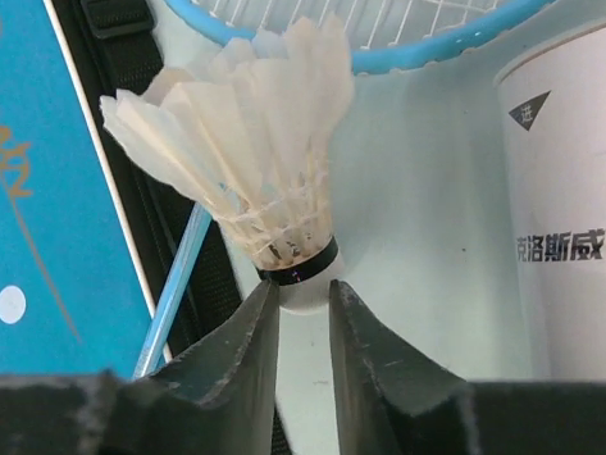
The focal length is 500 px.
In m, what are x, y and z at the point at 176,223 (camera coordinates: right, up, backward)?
(-0.046, 0.001, -0.183)

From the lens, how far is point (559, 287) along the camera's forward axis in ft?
0.332

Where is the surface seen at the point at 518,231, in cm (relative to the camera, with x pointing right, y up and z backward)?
(4.8, -0.1, -11.1)

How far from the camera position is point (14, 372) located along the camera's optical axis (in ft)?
0.676

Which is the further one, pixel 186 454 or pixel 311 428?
pixel 311 428

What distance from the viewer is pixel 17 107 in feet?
0.671

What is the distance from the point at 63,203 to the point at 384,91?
12.9 centimetres

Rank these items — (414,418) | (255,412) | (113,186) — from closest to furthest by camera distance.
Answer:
1. (414,418)
2. (255,412)
3. (113,186)

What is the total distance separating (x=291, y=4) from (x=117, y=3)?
74mm

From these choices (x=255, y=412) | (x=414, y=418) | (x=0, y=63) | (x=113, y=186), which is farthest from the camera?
(x=0, y=63)

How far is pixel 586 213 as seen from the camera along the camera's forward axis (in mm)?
95

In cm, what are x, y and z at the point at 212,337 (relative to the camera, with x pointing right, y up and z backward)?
(-1.8, -2.2, -10.0)

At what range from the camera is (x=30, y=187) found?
0.203 m

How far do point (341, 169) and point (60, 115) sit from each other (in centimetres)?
11.3

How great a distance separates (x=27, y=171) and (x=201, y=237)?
8.7 centimetres

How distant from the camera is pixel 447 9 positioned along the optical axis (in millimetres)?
150

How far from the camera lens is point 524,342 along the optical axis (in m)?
0.146

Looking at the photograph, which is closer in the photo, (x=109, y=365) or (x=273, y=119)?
(x=273, y=119)

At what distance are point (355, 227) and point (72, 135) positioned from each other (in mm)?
115

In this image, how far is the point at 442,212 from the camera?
156 mm

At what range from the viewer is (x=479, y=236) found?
0.497 feet

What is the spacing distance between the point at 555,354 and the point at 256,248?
75 millimetres
